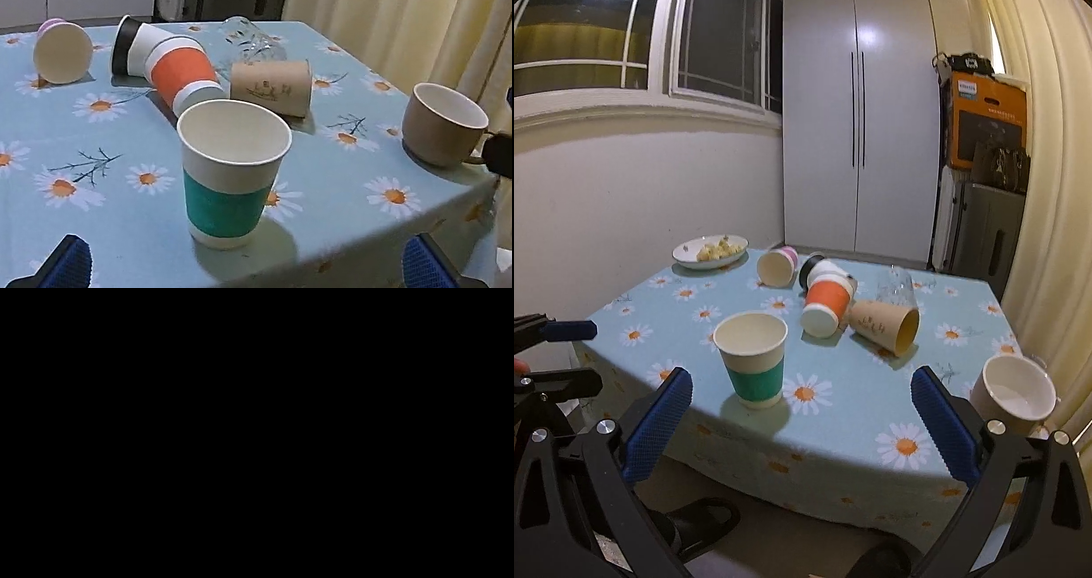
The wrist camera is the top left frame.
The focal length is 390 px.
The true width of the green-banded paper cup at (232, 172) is six centimetres.
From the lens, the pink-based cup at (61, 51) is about forty-two centimetres away.
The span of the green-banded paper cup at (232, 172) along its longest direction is ten centimetres.
